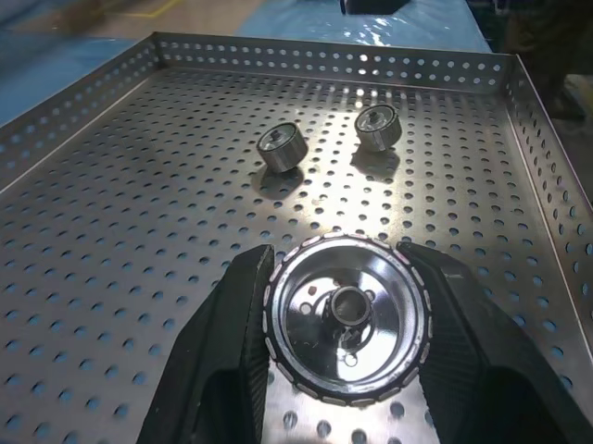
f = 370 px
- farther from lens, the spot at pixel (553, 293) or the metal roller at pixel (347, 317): the spot at pixel (553, 293)
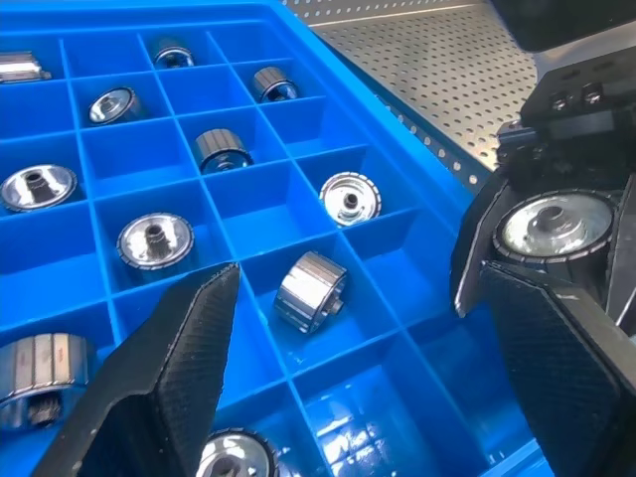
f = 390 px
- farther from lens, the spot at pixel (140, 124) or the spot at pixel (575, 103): the spot at pixel (140, 124)
